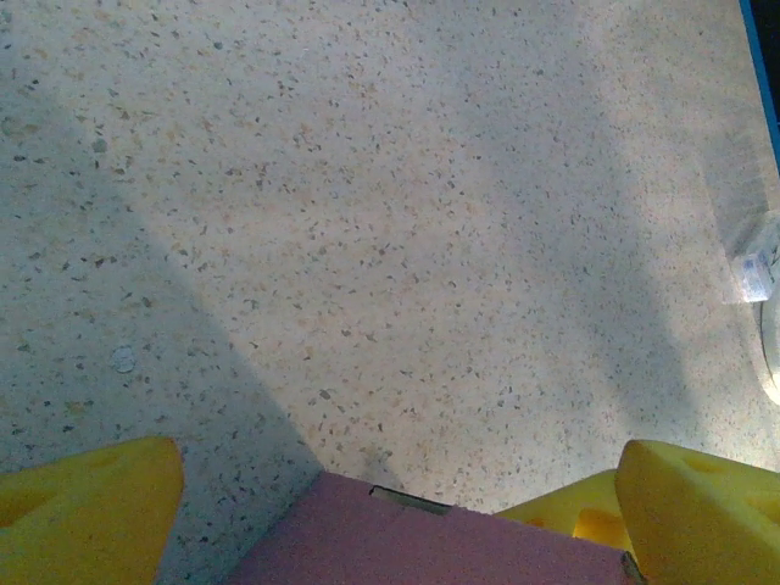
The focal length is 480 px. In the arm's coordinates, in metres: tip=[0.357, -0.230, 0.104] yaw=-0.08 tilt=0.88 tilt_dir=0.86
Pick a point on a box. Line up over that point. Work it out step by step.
Box: pixel (427, 542)
Spot straight below the gripper: (246, 431)
Offset right in the image ~ 0.023 m
Offset up in the image ~ -0.023 m
Image right, in the arm's axes = (cos(yaw), sin(yaw)) = (cos(-0.08), sin(-0.08)) = (0.997, -0.080)
Image up, in the arm's axes = (-sin(yaw), cos(yaw)) = (0.080, 0.997)
Move = offset right * image right + offset up * image up = 0.023 * (0.997, -0.080) + (-0.023) * (0.080, 0.997) = (0.021, -0.025) m
Target = tip + move = (0.357, -0.230) + (0.021, -0.025) = (0.378, -0.255) m
Length of the move = sqrt(0.021**2 + (-0.025)**2) = 0.033 m
Lined up to begin with (within 0.02 m)? 0.033 >= 0.02, so no
